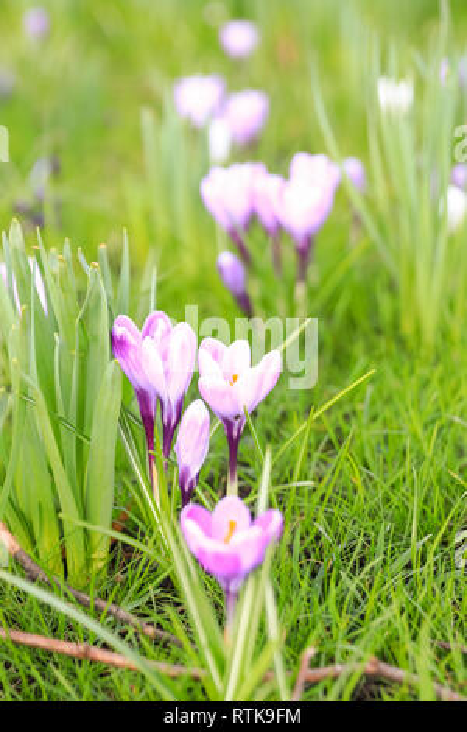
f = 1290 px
**Let me know the depth of the crocus petal at pixel column 179, row 362. No need to be exact.**
Approximately 779 millimeters.

**need distance the white flower in background at pixel column 218, row 140 to the flower stem at pixel column 229, row 615
No need to be exact.**
Approximately 732 millimeters.

**ok so the purple crocus at pixel column 136, row 366 and the white flower in background at pixel column 218, row 140, which one is further away from the camera in this shot**
The white flower in background.

